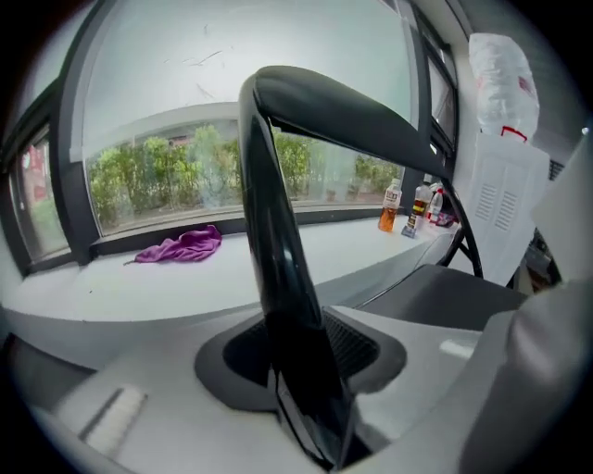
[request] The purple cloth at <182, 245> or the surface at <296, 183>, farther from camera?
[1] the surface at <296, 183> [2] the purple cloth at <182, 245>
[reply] [1] the surface at <296, 183>
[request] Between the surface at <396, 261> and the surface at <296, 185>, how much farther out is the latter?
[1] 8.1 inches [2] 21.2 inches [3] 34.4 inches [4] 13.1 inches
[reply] [1] 8.1 inches
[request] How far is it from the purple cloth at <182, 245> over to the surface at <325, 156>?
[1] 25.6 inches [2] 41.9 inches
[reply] [1] 25.6 inches
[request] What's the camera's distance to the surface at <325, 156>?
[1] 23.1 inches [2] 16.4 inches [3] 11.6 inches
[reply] [1] 23.1 inches
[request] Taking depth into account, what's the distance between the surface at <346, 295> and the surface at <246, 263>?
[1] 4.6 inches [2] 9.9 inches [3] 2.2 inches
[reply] [2] 9.9 inches
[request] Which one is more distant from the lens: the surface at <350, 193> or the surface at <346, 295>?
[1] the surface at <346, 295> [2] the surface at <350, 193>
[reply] [2] the surface at <350, 193>
